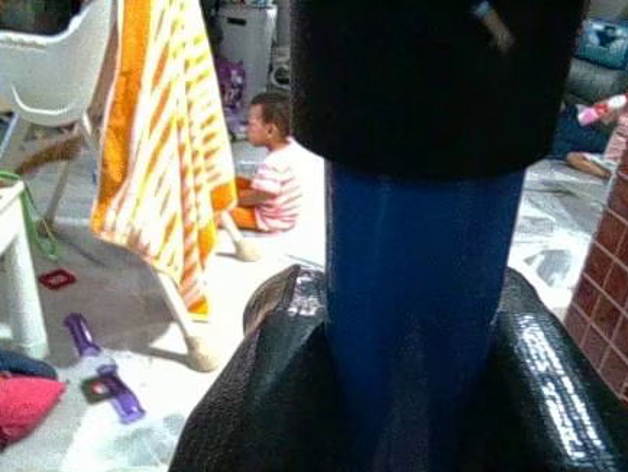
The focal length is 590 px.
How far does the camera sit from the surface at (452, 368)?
About 2.6 inches.
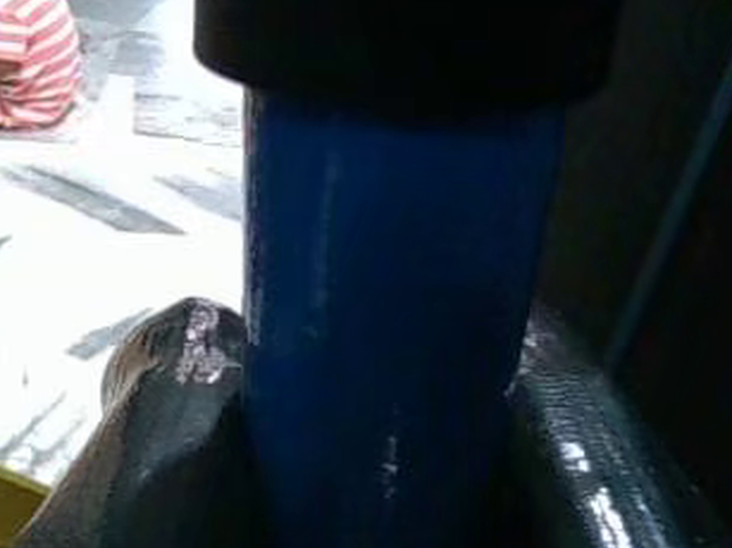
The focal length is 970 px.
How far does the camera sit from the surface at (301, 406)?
About 2.5 inches.
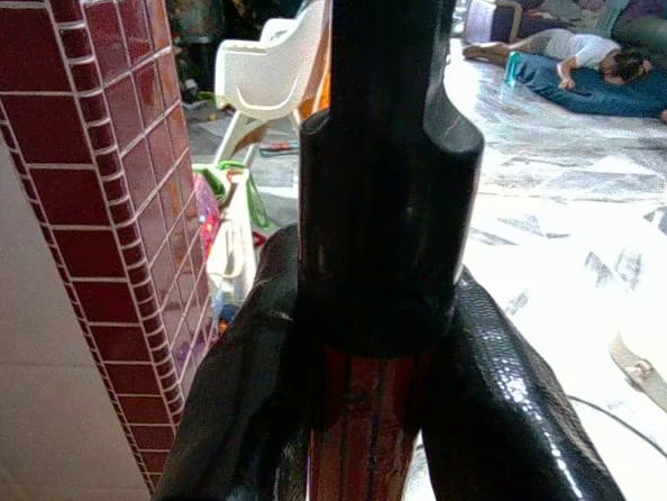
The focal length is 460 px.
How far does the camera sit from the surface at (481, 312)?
About 2.6 inches.
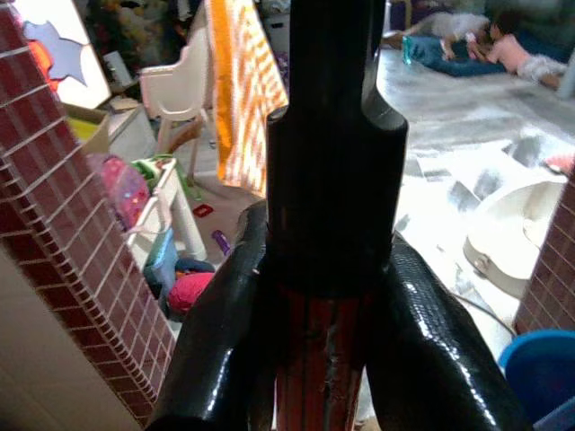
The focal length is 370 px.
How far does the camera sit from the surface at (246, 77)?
About 45.0 inches.
